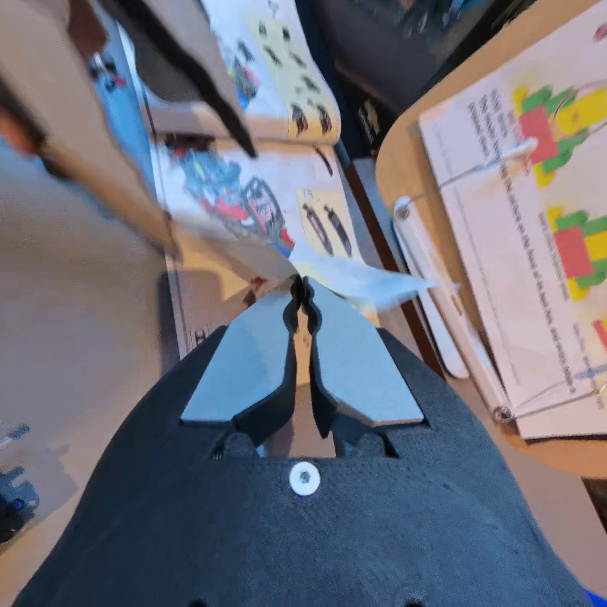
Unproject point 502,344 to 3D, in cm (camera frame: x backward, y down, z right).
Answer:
(-21.3, 3.4, 16.6)

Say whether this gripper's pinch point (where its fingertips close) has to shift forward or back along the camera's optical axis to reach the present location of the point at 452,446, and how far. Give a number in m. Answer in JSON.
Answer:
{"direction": "back", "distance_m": 0.094}

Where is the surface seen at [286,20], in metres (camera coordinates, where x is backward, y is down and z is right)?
(-0.310, -0.344, -0.021)

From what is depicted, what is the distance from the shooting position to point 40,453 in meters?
0.162

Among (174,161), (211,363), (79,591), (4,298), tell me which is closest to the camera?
(79,591)

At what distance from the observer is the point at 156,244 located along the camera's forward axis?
0.699 feet

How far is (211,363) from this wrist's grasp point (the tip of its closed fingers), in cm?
8.5

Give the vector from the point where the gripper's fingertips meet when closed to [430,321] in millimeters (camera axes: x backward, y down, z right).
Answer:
(-152, 35, 153)

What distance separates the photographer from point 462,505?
47 millimetres

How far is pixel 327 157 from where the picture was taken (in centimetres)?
29.6

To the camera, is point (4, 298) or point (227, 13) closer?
point (4, 298)

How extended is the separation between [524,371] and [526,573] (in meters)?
0.226

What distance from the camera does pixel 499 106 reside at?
18.6cm

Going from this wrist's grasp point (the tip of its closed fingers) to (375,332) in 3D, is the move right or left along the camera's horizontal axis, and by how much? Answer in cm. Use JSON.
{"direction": "right", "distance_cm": 2.7}

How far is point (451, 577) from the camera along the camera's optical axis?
39 mm

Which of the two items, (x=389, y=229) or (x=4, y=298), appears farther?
(x=389, y=229)

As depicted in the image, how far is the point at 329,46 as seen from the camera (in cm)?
34.2

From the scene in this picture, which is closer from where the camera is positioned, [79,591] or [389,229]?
[79,591]

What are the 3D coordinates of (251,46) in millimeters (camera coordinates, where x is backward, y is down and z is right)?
(-271, -273, -55)

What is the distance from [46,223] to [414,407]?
0.264m

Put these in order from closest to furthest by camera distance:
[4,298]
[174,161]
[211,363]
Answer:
[211,363] < [4,298] < [174,161]

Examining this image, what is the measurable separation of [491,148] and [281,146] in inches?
7.56

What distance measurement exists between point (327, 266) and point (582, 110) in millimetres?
194

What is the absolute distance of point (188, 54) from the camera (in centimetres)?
12.5

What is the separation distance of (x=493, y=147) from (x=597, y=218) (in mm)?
84

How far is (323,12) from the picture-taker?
33.5 cm

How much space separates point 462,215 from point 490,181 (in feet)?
0.094
